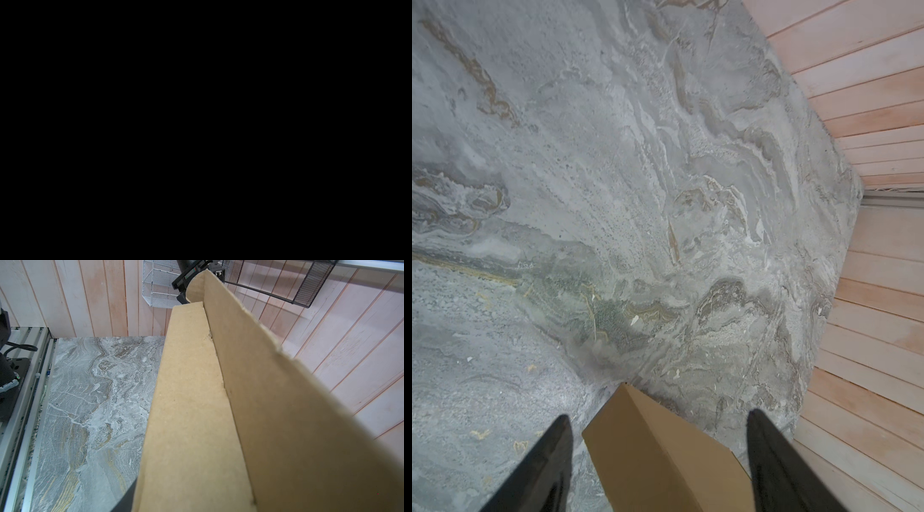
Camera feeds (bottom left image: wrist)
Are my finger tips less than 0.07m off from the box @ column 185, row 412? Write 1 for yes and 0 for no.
1

